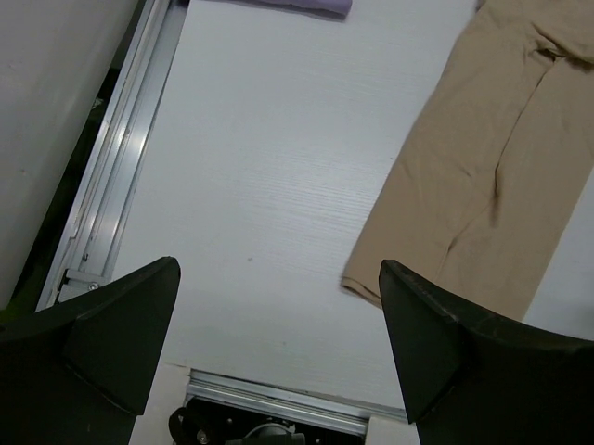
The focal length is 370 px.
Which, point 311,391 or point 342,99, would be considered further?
point 342,99

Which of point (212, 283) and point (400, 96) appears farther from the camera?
point (400, 96)

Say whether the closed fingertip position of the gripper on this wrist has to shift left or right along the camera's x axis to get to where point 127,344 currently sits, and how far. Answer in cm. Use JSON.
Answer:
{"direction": "left", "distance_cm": 4.2}

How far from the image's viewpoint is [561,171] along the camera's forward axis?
466 millimetres

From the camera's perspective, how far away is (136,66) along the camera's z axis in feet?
1.607

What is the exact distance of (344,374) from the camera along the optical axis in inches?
16.31

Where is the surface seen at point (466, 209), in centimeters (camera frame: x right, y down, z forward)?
(22.0, -2.0, 45.2)

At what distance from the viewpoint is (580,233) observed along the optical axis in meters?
0.453

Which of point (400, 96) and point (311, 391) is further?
point (400, 96)

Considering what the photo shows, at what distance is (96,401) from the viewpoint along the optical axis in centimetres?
9.0

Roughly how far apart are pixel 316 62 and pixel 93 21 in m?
0.295

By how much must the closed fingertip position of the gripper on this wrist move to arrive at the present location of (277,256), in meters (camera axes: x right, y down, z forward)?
(-0.009, 0.019, 0.286)

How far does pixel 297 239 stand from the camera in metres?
0.439

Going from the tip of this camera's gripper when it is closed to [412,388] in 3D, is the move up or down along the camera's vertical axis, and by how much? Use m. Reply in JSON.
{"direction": "down", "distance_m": 0.033}

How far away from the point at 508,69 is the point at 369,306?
0.372m

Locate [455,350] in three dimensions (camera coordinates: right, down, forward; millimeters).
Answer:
(37, 28, 81)

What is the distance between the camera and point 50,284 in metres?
0.435

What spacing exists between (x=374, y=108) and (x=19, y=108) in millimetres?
413

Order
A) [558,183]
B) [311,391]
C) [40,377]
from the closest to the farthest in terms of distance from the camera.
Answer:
[40,377], [311,391], [558,183]

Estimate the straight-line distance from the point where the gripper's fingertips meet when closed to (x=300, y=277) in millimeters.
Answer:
286

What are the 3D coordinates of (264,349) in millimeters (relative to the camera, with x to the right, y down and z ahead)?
(-30, 141, 416)

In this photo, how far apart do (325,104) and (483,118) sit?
209 mm

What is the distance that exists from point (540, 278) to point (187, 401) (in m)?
0.442

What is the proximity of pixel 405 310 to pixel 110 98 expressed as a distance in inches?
19.77

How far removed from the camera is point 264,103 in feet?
1.541

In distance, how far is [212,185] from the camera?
448 mm

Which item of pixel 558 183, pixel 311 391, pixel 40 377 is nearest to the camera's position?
pixel 40 377
